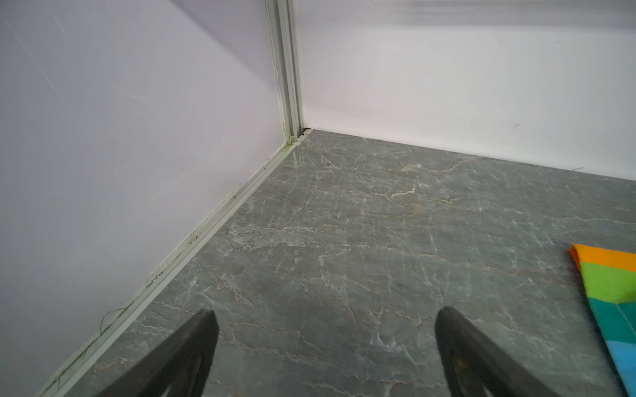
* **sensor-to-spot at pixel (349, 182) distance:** 33.4 centimeters
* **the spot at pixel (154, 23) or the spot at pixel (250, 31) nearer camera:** The spot at pixel (154, 23)
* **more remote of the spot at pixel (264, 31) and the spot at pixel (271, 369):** The spot at pixel (264, 31)
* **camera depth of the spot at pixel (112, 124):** 21.8 centimeters
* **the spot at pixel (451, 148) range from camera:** 38.8 centimeters
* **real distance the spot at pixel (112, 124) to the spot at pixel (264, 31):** 27.7 centimeters
